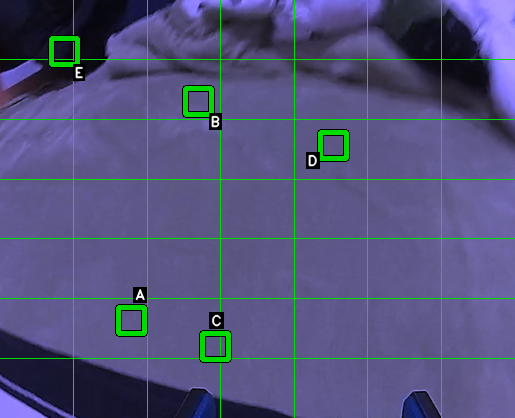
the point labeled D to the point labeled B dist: 24.5 centimetres
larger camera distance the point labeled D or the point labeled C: The point labeled D
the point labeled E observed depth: 77.0 centimetres
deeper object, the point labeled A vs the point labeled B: The point labeled B
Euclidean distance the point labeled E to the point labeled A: 78.5 centimetres
